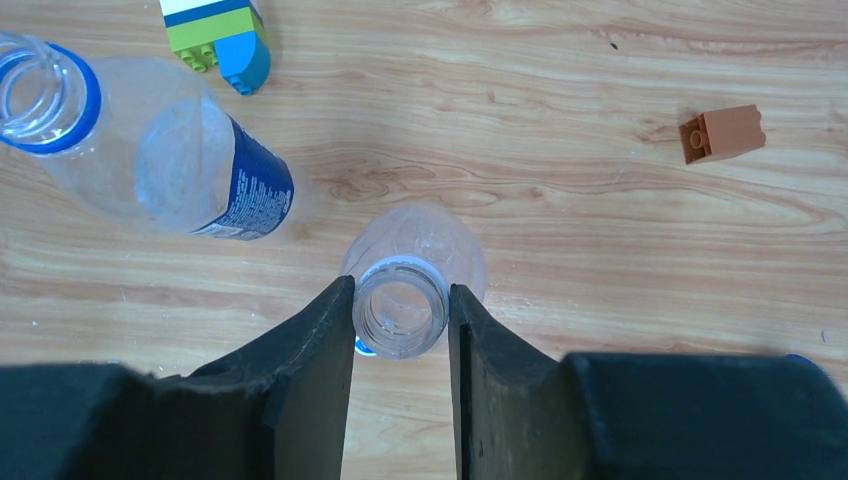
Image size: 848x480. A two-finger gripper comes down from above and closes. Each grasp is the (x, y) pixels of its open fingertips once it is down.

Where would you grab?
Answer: [[710, 94], [712, 187]]

